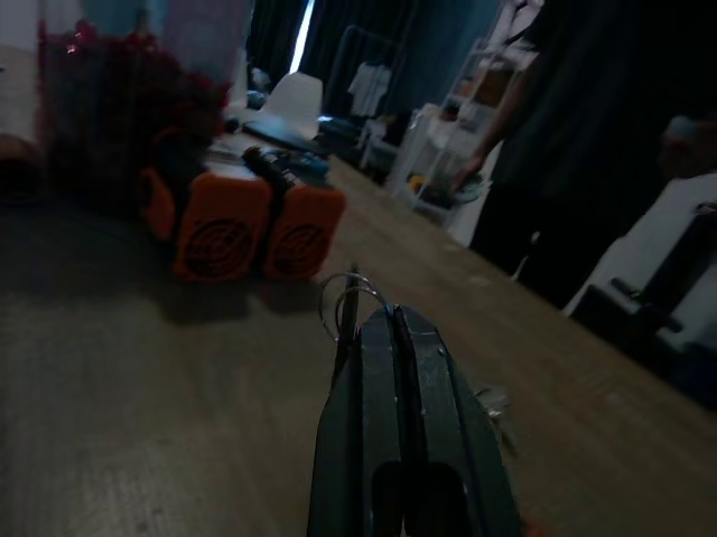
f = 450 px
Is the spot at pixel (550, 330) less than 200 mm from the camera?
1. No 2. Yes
1.
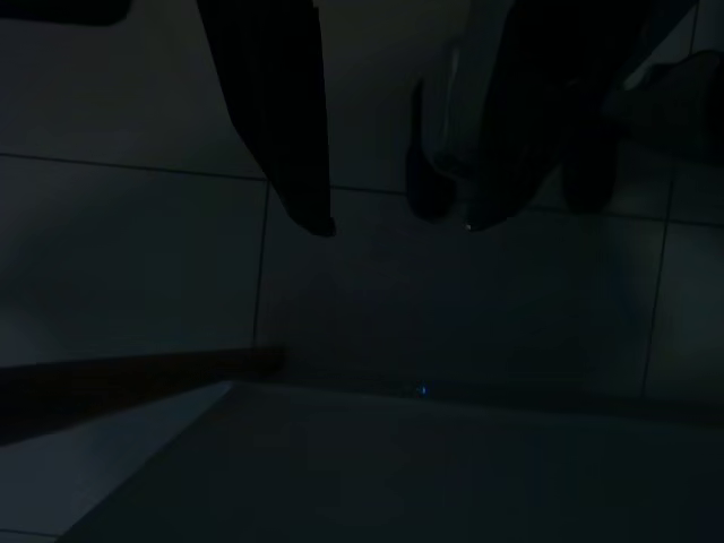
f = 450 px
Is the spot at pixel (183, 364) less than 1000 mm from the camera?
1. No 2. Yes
2.
